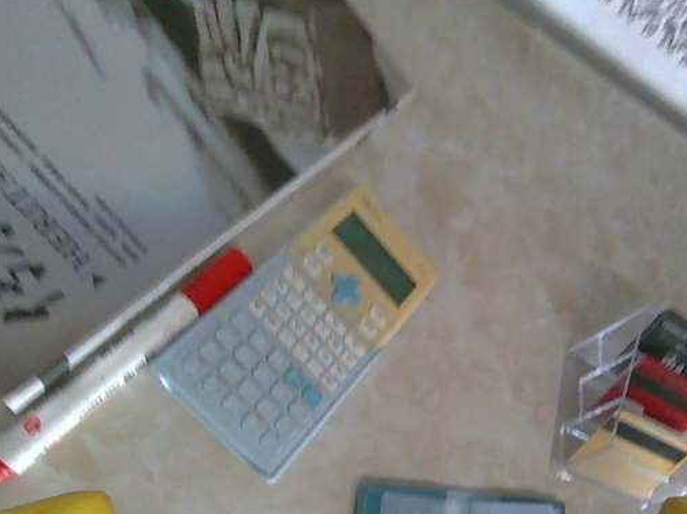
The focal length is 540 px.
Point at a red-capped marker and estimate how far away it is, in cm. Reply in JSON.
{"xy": [44, 424], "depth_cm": 21.6}
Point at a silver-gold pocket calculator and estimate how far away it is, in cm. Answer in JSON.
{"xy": [267, 365], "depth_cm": 26.9}
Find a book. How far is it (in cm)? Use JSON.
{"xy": [130, 126], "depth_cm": 23.5}
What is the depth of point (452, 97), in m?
0.402
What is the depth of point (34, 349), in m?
0.200
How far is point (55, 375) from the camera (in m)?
0.206
